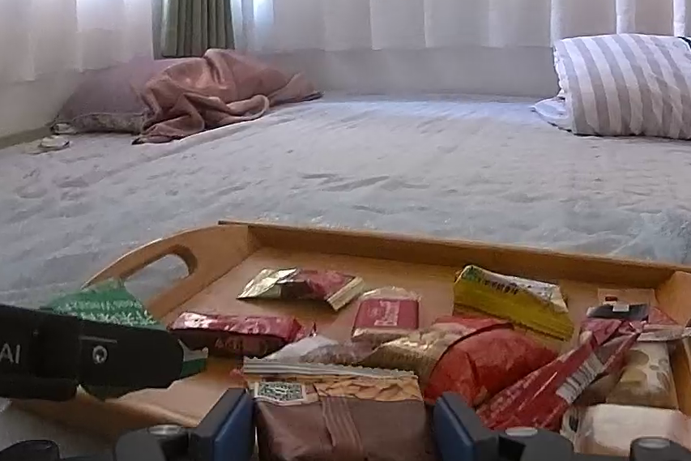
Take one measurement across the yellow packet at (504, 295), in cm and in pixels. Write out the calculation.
Physical size ≈ 6.3 cm
Endpoints: (455, 281), (569, 315)
Size in the image = √((569 - 455)² + (315 - 281)²) = 119 px
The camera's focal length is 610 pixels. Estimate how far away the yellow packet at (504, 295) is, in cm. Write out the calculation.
Distance from the camera = focal length × physical size / size in the image = 610 × 6.3 / 119 = 32.3 cm
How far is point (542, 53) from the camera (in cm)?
154.2
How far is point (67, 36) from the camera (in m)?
1.303
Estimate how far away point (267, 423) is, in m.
0.132
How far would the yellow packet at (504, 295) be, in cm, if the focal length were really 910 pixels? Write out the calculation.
Distance from the camera = focal length × physical size / size in the image = 910 × 6.3 / 119 = 48.2 cm
